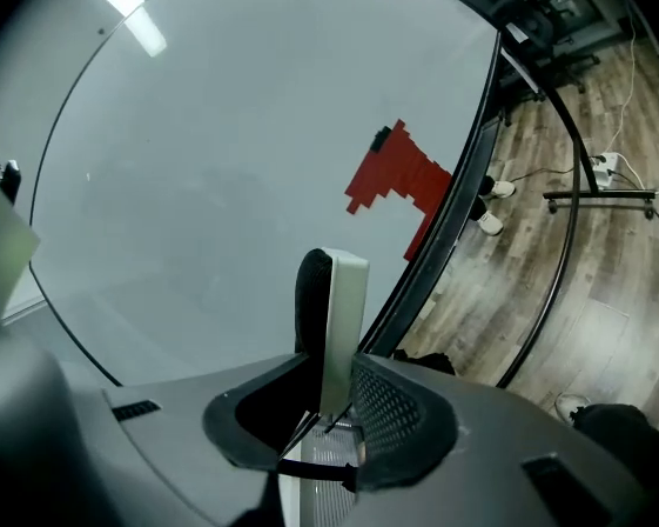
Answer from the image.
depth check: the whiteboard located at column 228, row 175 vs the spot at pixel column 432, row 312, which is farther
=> the spot at pixel column 432, row 312
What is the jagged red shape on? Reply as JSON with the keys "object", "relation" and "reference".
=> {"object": "jagged red shape", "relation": "on", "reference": "large white surface"}
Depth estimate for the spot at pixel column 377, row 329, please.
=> 181 mm
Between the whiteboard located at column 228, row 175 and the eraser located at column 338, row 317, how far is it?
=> 160 mm
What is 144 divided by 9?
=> 16
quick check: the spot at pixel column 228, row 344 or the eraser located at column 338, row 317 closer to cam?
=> the eraser located at column 338, row 317
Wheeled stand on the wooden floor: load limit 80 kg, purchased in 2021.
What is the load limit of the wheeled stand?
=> 80 kg
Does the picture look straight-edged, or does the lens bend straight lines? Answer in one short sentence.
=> The wide-angle lens clearly bends straight lines into curves.
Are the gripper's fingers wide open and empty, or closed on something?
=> Closed on something
